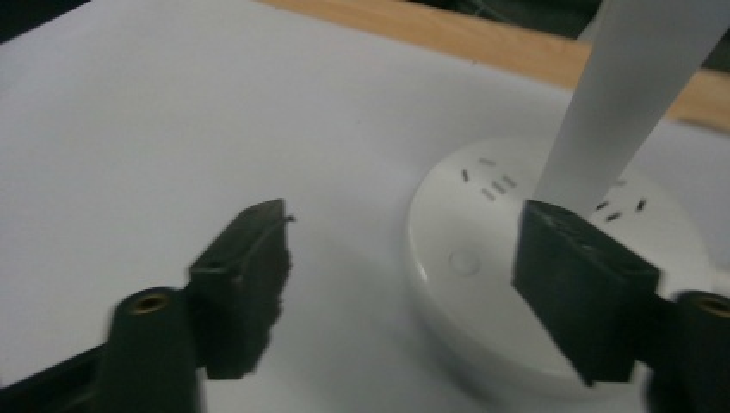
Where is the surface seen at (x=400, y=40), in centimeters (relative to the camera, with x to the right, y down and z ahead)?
(3.1, -14.3, 32.1)

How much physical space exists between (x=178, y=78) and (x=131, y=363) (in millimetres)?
292

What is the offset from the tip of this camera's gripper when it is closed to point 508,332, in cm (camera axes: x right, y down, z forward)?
(4.2, 3.8, 2.0)

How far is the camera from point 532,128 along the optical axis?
23.2 centimetres

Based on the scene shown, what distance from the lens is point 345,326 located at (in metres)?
0.167

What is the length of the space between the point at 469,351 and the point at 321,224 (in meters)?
0.097

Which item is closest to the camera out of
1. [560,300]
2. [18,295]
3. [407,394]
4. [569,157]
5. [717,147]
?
[560,300]

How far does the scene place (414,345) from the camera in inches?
6.29

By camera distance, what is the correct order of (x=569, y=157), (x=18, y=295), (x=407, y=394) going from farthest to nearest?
1. (x=18, y=295)
2. (x=407, y=394)
3. (x=569, y=157)

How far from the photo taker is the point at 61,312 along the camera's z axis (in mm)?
181

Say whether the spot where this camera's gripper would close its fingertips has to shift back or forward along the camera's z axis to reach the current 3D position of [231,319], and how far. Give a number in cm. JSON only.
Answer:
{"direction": "back", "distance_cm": 4.4}

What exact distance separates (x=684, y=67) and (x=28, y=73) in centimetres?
42.9

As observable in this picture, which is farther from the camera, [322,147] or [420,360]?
[322,147]

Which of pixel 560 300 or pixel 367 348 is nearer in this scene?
pixel 560 300

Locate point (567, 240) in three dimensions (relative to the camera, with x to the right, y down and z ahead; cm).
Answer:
(4.2, 0.7, 7.8)

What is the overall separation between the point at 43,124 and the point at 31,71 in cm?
8.4

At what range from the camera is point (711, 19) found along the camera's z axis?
0.250 feet

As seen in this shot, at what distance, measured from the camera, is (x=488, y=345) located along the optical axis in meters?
0.132

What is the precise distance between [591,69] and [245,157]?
19.3cm

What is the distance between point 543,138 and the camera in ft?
0.607

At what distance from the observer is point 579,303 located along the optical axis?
2.89 inches

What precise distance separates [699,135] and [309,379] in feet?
0.838

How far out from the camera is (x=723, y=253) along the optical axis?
6.81 inches

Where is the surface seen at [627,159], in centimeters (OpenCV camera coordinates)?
(7.6, -1.4, 10.8)

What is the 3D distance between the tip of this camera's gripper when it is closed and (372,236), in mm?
82

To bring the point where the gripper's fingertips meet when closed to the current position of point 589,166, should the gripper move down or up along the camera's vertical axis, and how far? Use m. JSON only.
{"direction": "up", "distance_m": 0.019}

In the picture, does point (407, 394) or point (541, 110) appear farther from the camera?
point (541, 110)
